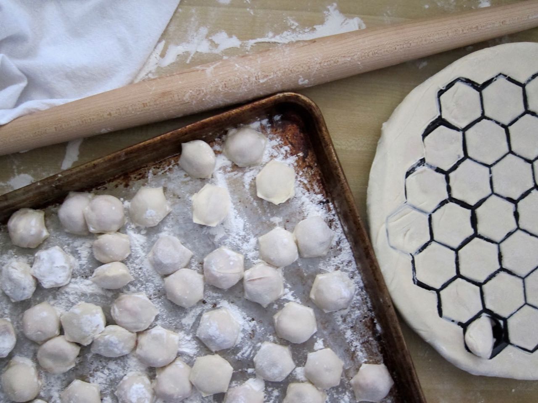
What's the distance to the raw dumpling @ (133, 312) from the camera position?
Estimated at 51.6 cm.
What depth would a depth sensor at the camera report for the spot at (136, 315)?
Roughly 51.7 cm from the viewpoint.
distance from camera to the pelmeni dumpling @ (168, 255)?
Roughly 51.9 cm from the viewpoint.
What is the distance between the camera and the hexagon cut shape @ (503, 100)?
I'd say 53.7 cm.
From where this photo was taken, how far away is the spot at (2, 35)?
It's 52.0 cm away.
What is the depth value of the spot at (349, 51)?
Roughly 52.0 cm.
